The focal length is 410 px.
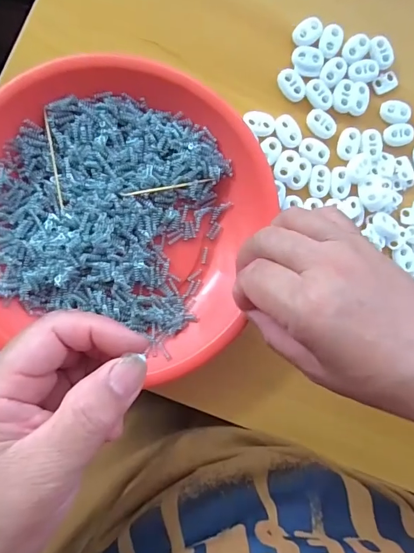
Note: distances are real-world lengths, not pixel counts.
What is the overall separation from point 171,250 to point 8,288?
10.1cm

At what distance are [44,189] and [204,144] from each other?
10.3 cm

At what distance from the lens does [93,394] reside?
0.166 m

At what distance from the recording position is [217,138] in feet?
0.843

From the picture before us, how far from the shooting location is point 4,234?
245mm

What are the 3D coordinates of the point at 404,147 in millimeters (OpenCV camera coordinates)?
(144, -94, 295)

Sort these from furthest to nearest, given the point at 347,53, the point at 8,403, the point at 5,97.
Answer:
the point at 347,53 → the point at 5,97 → the point at 8,403

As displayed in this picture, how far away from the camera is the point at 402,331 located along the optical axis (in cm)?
17.9

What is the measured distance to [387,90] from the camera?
290 mm

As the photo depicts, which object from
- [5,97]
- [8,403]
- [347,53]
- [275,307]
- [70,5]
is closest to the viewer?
[8,403]

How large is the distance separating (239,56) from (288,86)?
0.039m

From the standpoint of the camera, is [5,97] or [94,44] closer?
[5,97]

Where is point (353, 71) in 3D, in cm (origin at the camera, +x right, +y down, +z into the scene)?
(10.2, -14.3, 28.3)

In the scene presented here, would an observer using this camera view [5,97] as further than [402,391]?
Yes

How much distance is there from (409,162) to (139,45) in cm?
20.5

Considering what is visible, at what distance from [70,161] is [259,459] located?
215mm

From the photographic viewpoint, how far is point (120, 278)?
0.255 m

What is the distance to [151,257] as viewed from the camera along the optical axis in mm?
263

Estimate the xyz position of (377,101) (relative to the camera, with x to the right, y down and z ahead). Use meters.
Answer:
(0.122, -0.125, 0.291)

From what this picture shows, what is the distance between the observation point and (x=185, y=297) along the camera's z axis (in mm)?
273

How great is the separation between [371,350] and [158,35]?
9.31 inches

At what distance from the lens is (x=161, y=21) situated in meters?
0.269

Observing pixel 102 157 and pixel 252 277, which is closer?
pixel 252 277
